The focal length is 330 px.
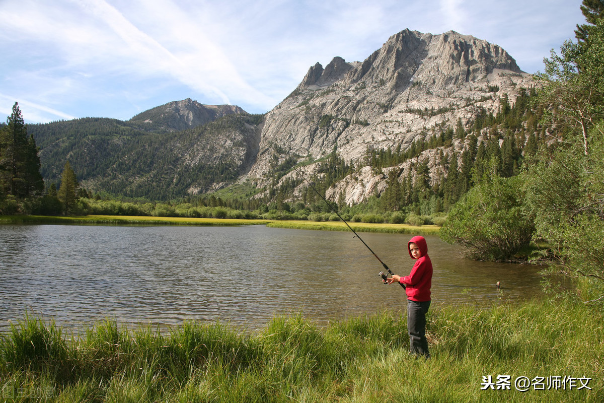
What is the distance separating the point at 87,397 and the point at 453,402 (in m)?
5.06

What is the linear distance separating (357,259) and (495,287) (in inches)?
514

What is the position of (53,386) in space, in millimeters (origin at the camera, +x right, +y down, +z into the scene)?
(-3771, 2803, 4969)

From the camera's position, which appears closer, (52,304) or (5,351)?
(5,351)

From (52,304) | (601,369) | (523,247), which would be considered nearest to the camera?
(601,369)

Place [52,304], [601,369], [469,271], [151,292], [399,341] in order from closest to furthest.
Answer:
[601,369] < [399,341] < [52,304] < [151,292] < [469,271]

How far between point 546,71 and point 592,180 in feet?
33.6

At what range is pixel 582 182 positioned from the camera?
10508 mm

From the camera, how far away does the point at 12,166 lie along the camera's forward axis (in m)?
64.2

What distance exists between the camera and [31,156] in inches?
2707

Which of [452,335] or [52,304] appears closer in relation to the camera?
[452,335]

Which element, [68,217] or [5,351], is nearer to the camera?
[5,351]

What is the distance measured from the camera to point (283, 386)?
510cm

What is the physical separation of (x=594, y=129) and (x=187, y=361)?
14932 millimetres

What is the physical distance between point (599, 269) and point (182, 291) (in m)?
16.0

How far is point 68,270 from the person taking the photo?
20172 millimetres

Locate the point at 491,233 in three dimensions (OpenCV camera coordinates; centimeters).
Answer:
(1420, 240, 2458)

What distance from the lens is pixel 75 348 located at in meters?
5.88

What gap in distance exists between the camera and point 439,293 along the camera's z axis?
1583 centimetres

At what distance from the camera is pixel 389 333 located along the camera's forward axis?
748cm

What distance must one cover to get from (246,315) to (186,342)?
19.1 ft

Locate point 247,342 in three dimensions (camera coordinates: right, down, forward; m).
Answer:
(-1.13, 2.92, 6.77)

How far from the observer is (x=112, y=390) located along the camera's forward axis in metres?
4.80
